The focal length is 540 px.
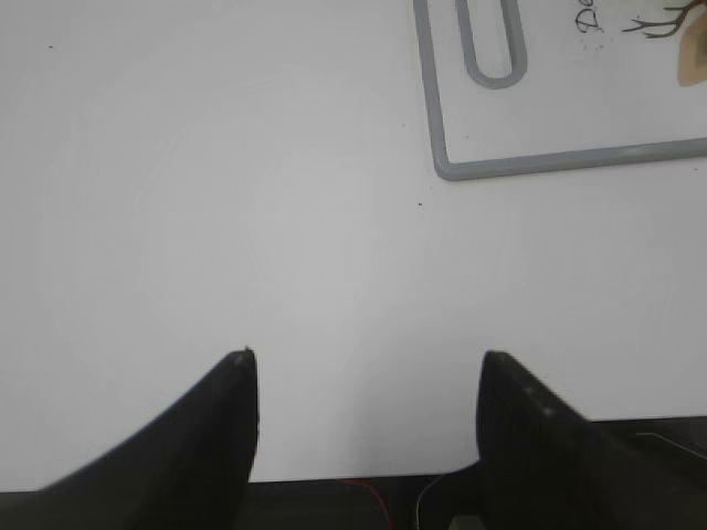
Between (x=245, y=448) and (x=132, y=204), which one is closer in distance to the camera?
(x=245, y=448)

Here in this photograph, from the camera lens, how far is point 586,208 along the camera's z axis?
336 mm

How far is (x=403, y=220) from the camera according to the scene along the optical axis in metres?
0.339

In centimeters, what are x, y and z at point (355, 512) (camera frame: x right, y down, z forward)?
(-0.1, 15.1, 31.2)

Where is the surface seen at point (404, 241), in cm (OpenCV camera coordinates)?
(3.0, -0.5, 33.6)

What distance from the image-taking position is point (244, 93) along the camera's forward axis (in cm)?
36.3

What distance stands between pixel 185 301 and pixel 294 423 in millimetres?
99

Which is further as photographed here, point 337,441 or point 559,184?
point 559,184

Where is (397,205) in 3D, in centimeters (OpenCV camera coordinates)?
(2.5, -2.7, 34.1)

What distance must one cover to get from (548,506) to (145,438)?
0.200ft

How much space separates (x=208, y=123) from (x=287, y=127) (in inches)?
2.09

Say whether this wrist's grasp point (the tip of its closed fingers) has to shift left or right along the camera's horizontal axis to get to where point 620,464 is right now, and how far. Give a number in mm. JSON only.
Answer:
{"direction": "right", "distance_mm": 35}

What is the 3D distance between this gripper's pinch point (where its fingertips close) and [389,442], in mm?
205

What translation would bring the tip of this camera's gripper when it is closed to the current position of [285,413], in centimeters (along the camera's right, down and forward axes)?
(-4.3, 6.3, 19.5)

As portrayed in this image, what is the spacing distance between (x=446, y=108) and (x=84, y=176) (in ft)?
0.783

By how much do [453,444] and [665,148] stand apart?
22.0 centimetres

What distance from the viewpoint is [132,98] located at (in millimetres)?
366

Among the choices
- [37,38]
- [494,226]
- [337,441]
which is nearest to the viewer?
[337,441]

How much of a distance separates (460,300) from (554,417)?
0.781 feet

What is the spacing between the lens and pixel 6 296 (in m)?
0.339

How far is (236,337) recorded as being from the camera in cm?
32.7

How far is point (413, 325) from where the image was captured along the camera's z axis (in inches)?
12.73

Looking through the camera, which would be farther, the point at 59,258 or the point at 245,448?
the point at 59,258

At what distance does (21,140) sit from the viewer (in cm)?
36.3

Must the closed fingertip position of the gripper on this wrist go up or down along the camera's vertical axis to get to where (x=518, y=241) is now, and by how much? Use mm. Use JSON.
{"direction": "up", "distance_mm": 37}

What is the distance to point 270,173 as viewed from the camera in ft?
1.148

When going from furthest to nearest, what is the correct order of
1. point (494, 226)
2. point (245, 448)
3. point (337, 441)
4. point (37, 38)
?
point (37, 38), point (494, 226), point (337, 441), point (245, 448)
